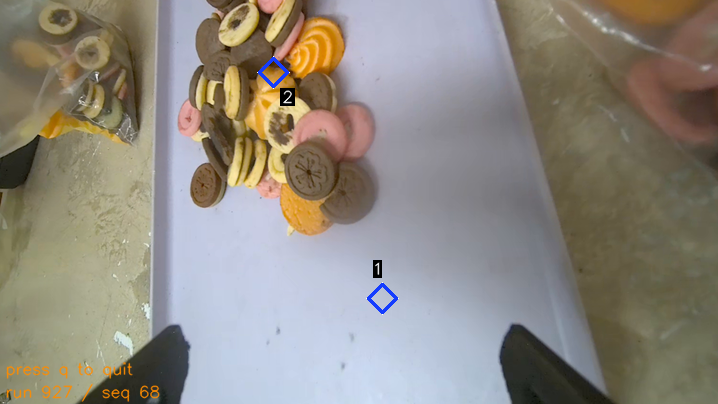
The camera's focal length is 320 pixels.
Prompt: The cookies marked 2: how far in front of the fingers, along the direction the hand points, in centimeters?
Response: Approx. 13.5 centimeters

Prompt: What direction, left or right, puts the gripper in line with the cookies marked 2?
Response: Left

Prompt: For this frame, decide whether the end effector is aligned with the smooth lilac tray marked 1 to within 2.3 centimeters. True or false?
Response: False

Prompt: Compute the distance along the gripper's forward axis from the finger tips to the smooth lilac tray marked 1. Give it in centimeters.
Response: Approx. 5.2 centimeters

